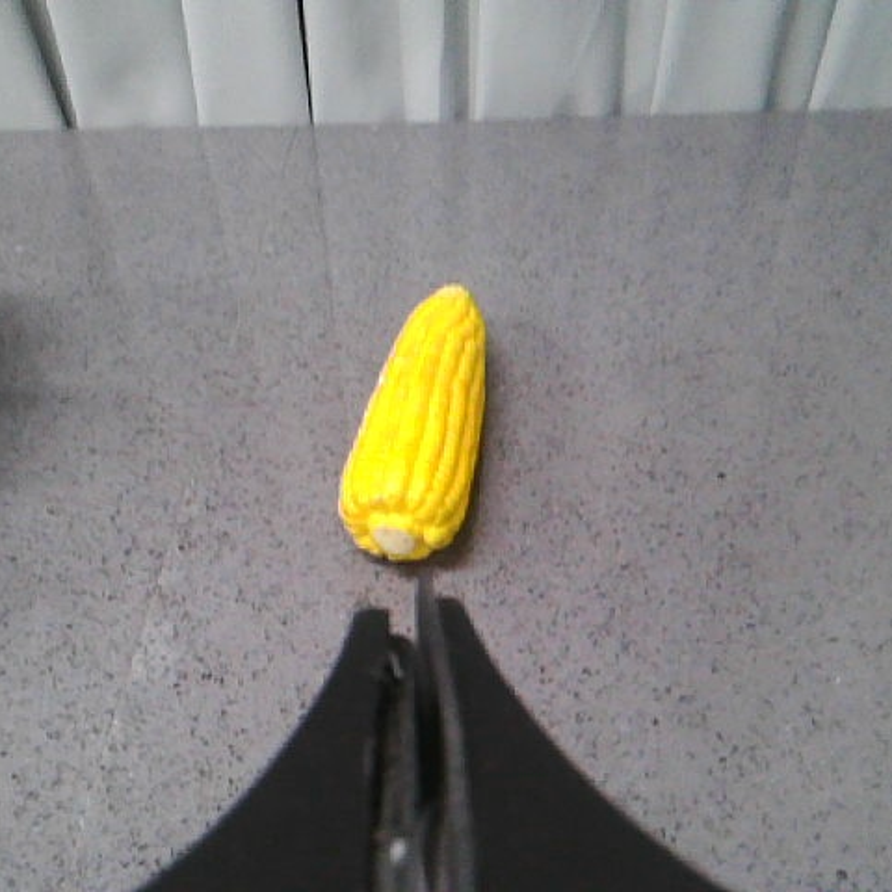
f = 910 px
- Tell me how far the end effector's fingertips are from the corn seen at x=413, y=456.
- Roughly 24.0 centimeters
